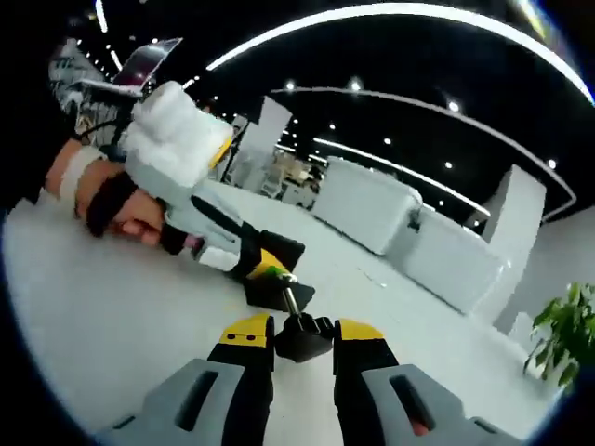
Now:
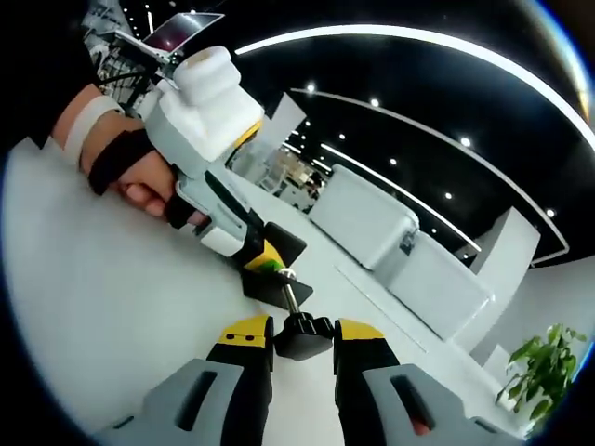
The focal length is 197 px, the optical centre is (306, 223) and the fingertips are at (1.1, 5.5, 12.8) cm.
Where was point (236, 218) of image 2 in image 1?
[229, 234]
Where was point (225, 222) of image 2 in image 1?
[218, 240]
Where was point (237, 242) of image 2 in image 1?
[233, 256]
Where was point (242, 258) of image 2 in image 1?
[243, 270]
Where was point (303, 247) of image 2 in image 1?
[302, 248]
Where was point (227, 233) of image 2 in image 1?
[222, 250]
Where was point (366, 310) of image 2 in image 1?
[379, 298]
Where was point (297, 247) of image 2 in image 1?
[296, 250]
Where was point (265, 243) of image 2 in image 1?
[262, 252]
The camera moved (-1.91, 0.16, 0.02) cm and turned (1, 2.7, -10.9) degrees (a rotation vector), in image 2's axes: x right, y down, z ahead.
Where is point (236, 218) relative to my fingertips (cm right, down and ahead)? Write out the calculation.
Match in image 1: (229, 234)
Lens distortion: too large to triangulate
Depth by eye ≈ 15.3 cm
Right of the camera ≈ -5.7 cm
Down from the camera ≈ -0.4 cm
Offset = (right, down, depth) - fingertips = (-5.7, -0.4, 15.3) - (1.1, 5.5, 12.8) = (-6.8, -5.9, 2.5) cm
Between the fingers? no
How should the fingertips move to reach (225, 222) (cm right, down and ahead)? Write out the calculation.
Match in image 1: (218, 240)
Lens distortion: too large to triangulate
Depth by eye ≈ 13.6 cm
Right of the camera ≈ -5.9 cm
Down from the camera ≈ -0.1 cm
Offset = (right, down, depth) - fingertips = (-5.9, -0.1, 13.6) - (1.1, 5.5, 12.8) = (-7.0, -5.6, 0.8) cm
Between the fingers? no
